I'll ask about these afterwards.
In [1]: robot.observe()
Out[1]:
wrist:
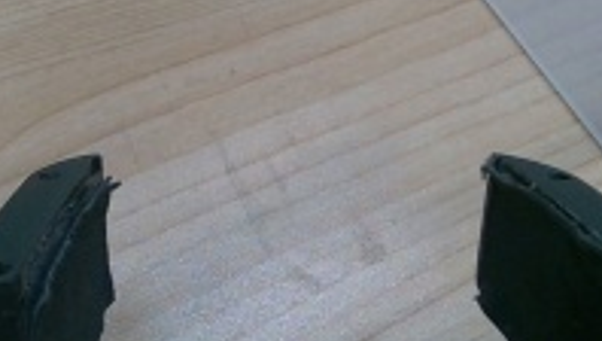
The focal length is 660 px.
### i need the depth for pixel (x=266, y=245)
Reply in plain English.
From the lens, pixel (x=266, y=245) is about 14.1 centimetres away.

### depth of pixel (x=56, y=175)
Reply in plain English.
Pixel (x=56, y=175) appears at a camera distance of 8.9 centimetres.

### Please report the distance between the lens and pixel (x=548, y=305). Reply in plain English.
The depth of pixel (x=548, y=305) is 8.7 centimetres.

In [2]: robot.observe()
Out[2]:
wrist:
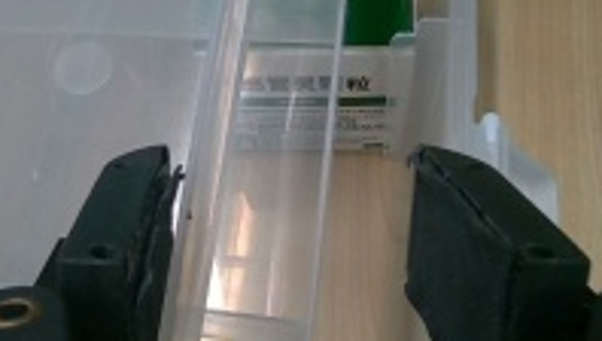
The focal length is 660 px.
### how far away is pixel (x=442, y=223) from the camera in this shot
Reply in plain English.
The camera sees pixel (x=442, y=223) at a depth of 9.4 centimetres.

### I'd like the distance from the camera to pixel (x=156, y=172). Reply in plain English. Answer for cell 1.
Seen from the camera, pixel (x=156, y=172) lies at a depth of 14.4 centimetres.

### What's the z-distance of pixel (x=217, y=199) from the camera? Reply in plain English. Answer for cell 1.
Along the camera's viewing axis, pixel (x=217, y=199) is 14.4 centimetres out.

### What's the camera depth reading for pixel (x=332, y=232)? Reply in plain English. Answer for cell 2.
Pixel (x=332, y=232) sits 28.0 centimetres from the camera.

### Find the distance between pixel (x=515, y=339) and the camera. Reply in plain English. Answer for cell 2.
The estimated depth of pixel (x=515, y=339) from the camera is 7.8 centimetres.

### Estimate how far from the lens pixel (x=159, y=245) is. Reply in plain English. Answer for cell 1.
The depth at pixel (x=159, y=245) is 13.7 centimetres.

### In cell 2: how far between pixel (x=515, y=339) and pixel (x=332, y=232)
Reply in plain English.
Pixel (x=515, y=339) and pixel (x=332, y=232) are 20.3 centimetres apart.

